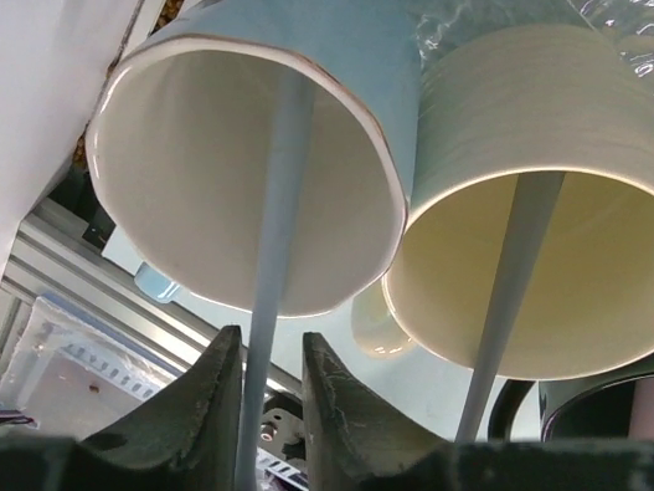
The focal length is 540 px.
[request] whats the distance gripper tips -> the white mug near (539, 105)
I need it in cm.
[reply] Roughly 10.1 cm
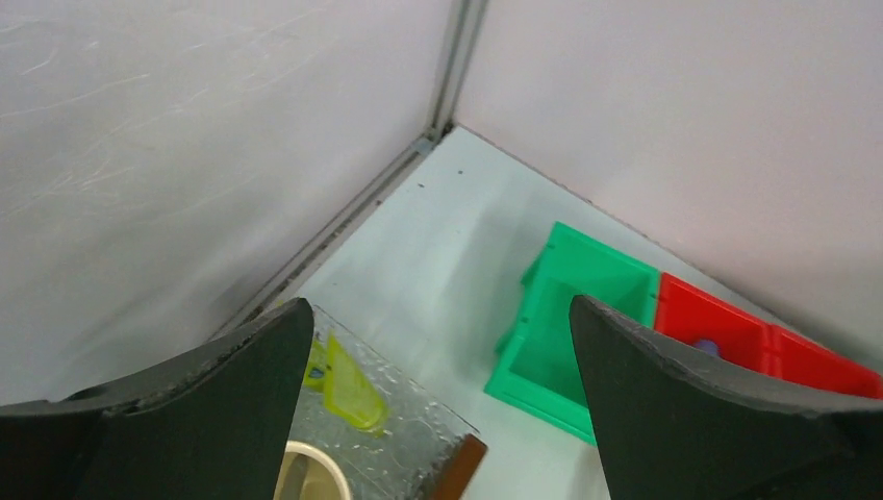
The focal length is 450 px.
[request] whats the distance gripper tips -> the white ceramic mug
I need it in cm.
[reply] Roughly 20.6 cm
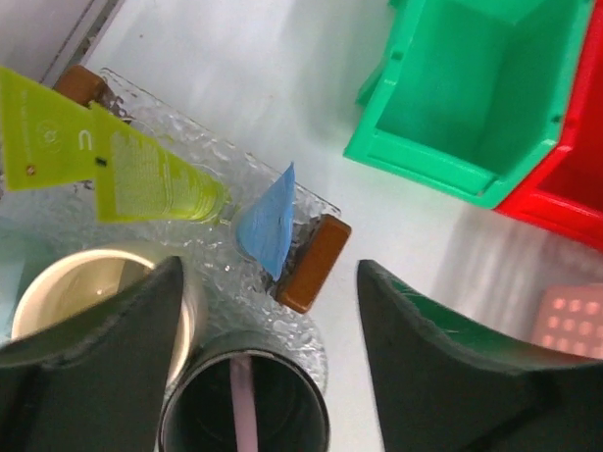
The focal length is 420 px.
[request] whats the distance gripper tips -> the white ceramic mug near (86, 277)
I need it in cm.
[reply] Roughly 18.6 cm
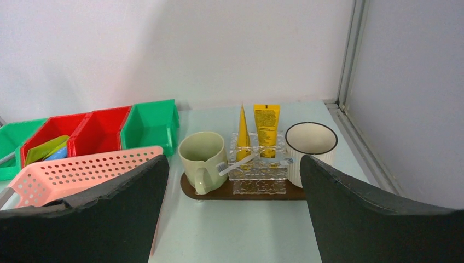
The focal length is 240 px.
[request] whats the distance gripper tips -> the cream mug near (202, 147)
I need it in cm.
[reply] Roughly 33.7 cm
